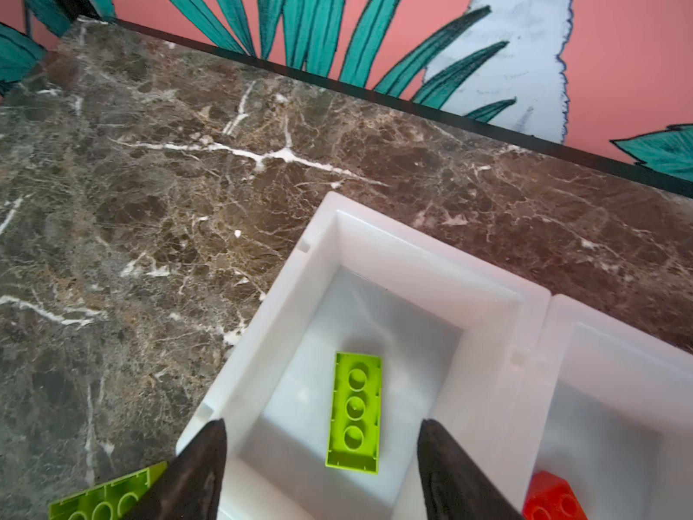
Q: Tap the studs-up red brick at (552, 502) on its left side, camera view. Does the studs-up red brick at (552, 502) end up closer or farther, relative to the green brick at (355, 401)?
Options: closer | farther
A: farther
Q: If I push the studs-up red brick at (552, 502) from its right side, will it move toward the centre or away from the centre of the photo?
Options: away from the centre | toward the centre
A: toward the centre
